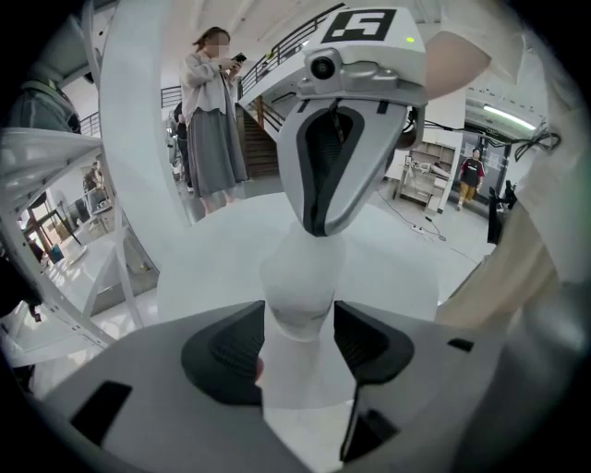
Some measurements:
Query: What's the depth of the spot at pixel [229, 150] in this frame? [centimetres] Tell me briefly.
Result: Looks like 83.3cm.
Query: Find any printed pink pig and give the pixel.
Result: I can't find the printed pink pig in this picture.
